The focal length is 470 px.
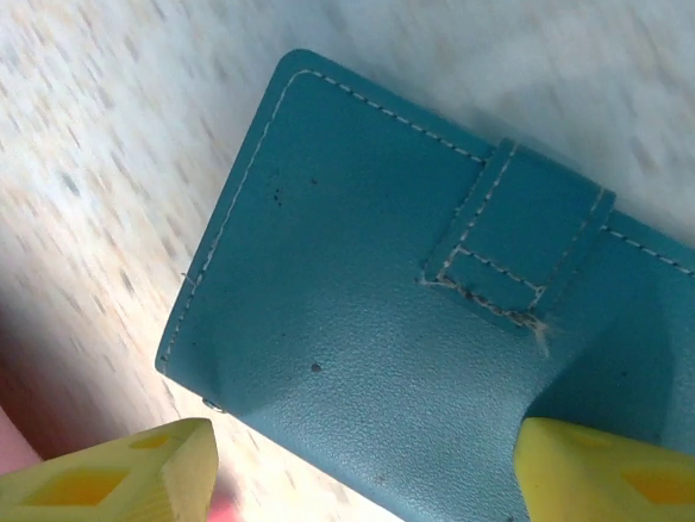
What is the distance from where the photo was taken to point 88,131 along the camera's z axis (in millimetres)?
128

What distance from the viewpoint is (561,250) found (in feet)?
0.273

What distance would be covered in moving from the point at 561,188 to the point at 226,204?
65 millimetres

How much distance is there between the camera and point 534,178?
8.2 centimetres

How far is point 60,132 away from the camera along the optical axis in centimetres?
13.2

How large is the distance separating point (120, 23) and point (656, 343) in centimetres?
13.8

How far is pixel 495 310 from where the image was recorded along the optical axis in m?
0.088

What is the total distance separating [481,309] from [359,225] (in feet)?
0.093

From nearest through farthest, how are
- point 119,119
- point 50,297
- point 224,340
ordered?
point 224,340, point 119,119, point 50,297

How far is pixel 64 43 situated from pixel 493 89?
0.110 m

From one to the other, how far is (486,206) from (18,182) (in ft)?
0.452

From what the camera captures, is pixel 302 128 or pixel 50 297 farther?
pixel 50 297

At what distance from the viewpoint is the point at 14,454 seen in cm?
14.1

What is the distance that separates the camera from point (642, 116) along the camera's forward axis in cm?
8.1

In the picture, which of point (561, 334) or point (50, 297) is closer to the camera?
point (561, 334)

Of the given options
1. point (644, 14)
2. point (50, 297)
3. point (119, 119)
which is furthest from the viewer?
point (50, 297)

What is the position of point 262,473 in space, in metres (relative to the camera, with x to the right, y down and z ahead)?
(-0.025, 0.061, 0.134)

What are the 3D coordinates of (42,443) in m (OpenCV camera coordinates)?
(-0.110, 0.066, 0.169)

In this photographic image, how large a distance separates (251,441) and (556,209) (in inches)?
4.01

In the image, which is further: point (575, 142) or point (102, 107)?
point (102, 107)

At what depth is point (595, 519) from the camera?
6.3 centimetres

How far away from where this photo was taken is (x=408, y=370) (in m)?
0.094

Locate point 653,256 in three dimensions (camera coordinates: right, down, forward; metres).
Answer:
(0.054, -0.001, 0.081)
